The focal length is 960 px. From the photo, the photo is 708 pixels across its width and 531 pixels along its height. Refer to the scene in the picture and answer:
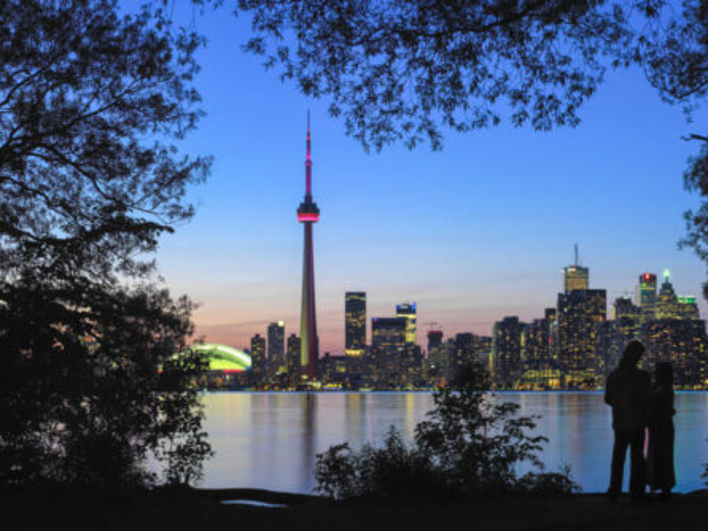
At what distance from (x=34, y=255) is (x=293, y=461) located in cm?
3815

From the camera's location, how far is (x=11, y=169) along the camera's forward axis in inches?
508

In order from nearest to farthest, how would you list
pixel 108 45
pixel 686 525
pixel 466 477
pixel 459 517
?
pixel 686 525
pixel 459 517
pixel 466 477
pixel 108 45

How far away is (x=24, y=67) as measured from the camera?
1241cm

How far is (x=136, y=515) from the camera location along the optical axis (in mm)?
9722

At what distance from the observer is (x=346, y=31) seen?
952 centimetres

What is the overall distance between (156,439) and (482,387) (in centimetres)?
428

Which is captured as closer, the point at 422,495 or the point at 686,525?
the point at 686,525

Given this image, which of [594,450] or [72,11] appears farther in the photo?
[594,450]

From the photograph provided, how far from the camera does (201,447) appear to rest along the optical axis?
509 inches

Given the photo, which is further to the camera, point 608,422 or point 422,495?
point 608,422

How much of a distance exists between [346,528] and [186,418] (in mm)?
4631

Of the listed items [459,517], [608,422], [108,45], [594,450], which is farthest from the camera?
[608,422]

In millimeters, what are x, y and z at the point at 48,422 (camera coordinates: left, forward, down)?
(3310, 11460, 1738)

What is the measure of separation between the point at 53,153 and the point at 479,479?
680cm

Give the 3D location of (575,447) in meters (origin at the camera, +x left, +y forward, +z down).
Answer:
(-11.64, 49.85, 9.66)

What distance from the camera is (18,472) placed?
10492 mm

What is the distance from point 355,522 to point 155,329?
5.12 metres

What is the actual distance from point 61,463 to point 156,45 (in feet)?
17.6

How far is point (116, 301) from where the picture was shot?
1284 cm

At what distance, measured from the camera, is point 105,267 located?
1334cm

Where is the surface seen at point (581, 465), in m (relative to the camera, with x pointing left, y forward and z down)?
(-10.11, 42.03, 8.94)

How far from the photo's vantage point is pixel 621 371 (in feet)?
30.7
